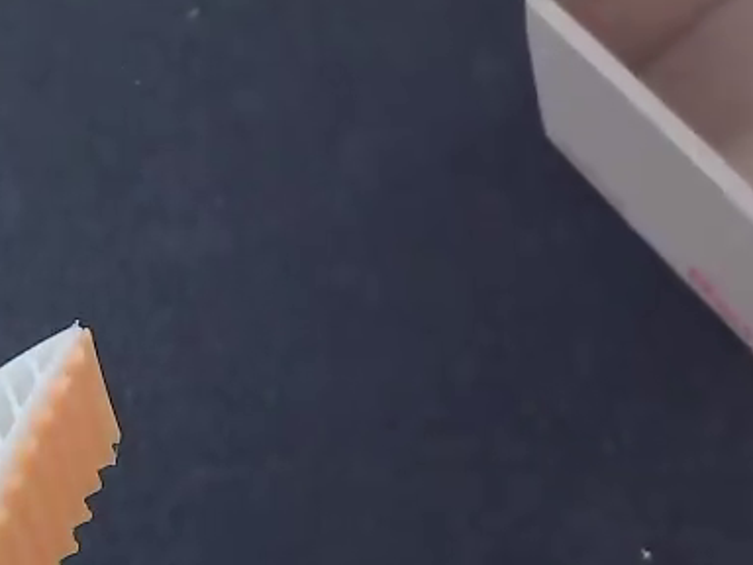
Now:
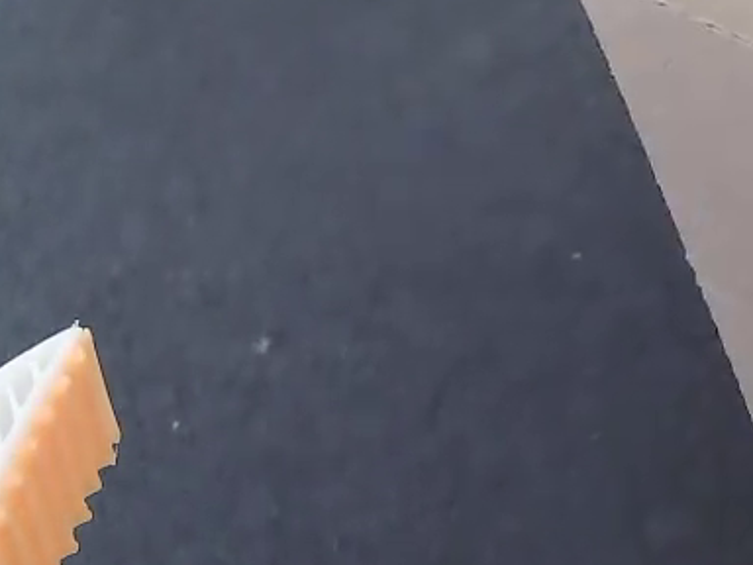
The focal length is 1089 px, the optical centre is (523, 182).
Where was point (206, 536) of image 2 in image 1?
[166, 146]
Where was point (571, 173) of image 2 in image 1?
out of view
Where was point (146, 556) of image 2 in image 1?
[124, 173]
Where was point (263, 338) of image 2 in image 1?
[193, 9]
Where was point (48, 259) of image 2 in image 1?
[34, 8]
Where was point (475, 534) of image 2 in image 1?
[355, 94]
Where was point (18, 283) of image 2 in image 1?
[14, 29]
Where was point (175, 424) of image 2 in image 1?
[137, 80]
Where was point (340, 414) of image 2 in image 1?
[251, 41]
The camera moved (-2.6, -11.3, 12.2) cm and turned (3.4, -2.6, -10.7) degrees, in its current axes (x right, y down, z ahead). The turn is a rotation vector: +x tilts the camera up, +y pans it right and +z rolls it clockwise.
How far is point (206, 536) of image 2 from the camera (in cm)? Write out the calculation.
Same point in image 1: (166, 146)
Lens distortion: too large to triangulate
Estimated depth ≈ 27.7 cm
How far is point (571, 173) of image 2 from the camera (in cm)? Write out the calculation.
Same point in image 1: out of view, so can't triangulate
Estimated depth ≈ 33.0 cm
